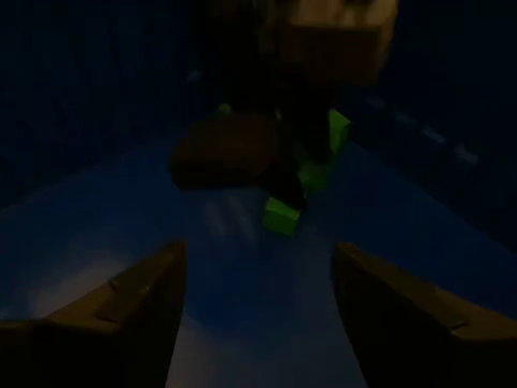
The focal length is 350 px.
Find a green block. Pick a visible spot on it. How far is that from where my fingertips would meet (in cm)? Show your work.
Where the fingertips would meet: pixel (257, 255), depth: about 10.9 cm
Green block: pixel (281, 216), depth: about 30.2 cm
Forward = object depth - fingertip depth = 30.2 - 10.9 = 19.3 cm
Right of the fingertips: about 3.9 cm
Down from the fingertips: about -0.1 cm
Total distance = sqrt(forward^2 + right^2 + down^2) = sqrt(19.3^2 + 3.9^2 + (-0.1)^2) = 19.7 cm
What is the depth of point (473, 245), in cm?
30.9
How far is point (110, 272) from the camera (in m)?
0.30
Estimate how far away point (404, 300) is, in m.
0.07
